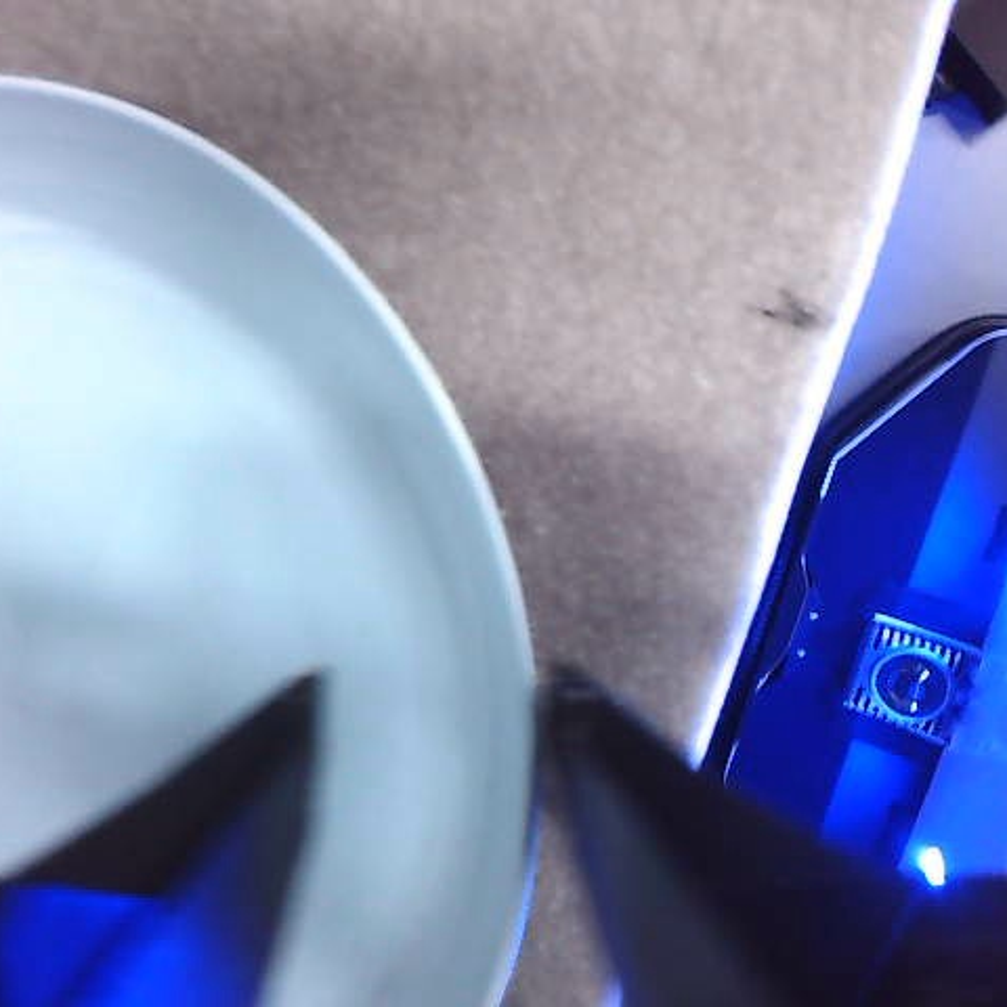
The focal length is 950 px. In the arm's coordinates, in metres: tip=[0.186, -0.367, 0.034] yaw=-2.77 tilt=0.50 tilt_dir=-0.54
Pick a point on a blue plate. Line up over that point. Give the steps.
Blue plate: at (68, 546)
Where the gripper would land: (468, 681)
Offset right in the image ≈ -0.071 m
Offset up in the image ≈ 0.021 m
Image right, in the arm's axes = (cos(yaw), sin(yaw)) = (cos(-2.77), sin(-2.77)) = (-0.932, -0.363)
Image up, in the arm's axes = (-sin(yaw), cos(yaw)) = (0.363, -0.932)
Move = offset right × image right + offset up × image up = -0.071 × (-0.932, -0.363) + 0.021 × (0.363, -0.932) = (0.074, 0.006) m
Goal = tip + move = (0.186, -0.367) + (0.074, 0.006) = (0.260, -0.361) m
Distance to move = √(0.074² + 0.006²) = 0.074 m
Lined up to begin with (within 0.02 m)? 0.074 ≥ 0.02, so no
